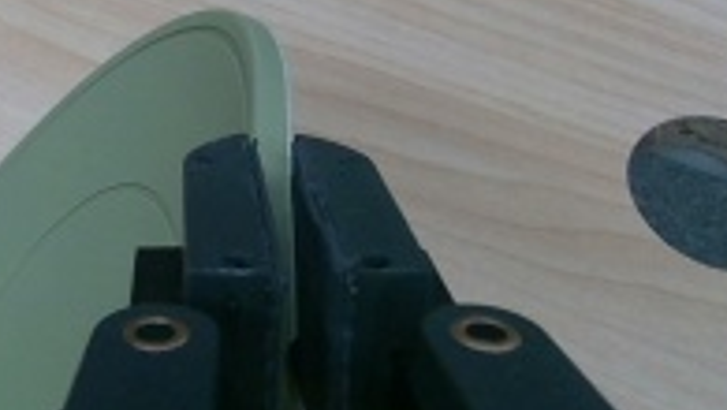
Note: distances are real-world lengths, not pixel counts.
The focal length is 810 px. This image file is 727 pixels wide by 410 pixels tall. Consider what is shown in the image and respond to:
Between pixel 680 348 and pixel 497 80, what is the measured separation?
0.09 meters

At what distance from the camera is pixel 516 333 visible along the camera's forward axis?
3.00 inches

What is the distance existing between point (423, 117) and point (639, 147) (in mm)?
64

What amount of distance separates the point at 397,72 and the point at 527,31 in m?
0.05

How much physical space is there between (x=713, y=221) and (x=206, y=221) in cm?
21.9

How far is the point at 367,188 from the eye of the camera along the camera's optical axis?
96 mm

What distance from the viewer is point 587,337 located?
0.744 ft

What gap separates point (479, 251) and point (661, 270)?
48 millimetres

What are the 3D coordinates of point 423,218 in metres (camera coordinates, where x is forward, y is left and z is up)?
(0.237, -0.016, -0.003)

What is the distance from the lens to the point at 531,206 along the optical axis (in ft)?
0.80

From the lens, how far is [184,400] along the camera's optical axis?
0.207 feet

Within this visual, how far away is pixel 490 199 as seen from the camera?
0.795 feet

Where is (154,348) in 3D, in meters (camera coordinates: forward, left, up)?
(0.068, 0.018, -0.012)

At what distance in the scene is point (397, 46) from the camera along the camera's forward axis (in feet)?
0.87

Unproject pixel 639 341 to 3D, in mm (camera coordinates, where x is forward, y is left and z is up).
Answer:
(228, -69, -34)

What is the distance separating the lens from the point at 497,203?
0.24 m

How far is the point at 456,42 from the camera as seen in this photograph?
0.27 m

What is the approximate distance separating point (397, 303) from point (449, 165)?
0.17 m
